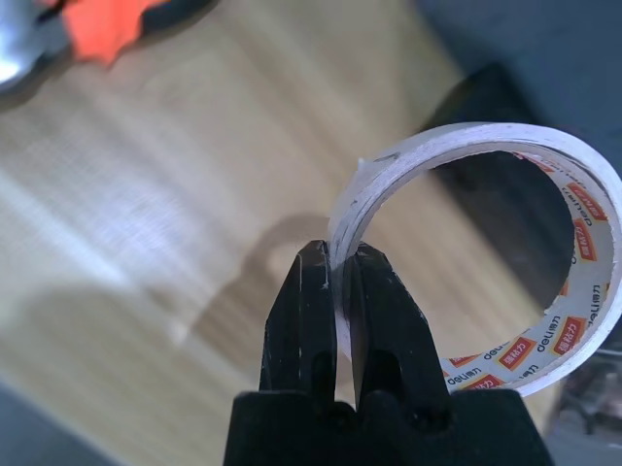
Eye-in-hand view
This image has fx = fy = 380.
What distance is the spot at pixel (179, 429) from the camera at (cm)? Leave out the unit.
15.7
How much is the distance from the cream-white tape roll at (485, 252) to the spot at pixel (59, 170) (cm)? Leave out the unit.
24.1
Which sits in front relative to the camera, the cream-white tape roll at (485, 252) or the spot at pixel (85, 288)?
spot at pixel (85, 288)
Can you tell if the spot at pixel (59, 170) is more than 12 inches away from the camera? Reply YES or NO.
NO
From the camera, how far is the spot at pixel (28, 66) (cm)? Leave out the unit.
14.0
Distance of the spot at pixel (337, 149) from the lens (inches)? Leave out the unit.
8.3
